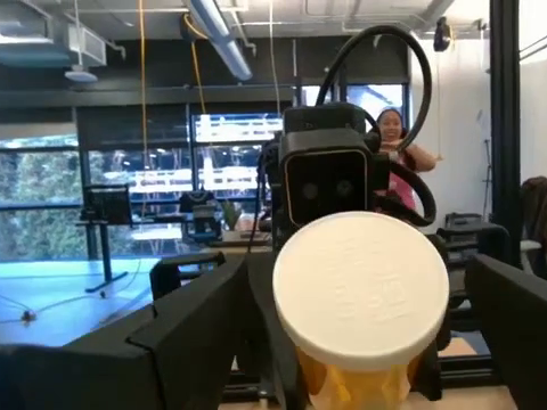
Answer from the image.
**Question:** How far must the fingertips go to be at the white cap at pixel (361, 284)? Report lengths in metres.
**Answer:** Approximately 0.023 metres

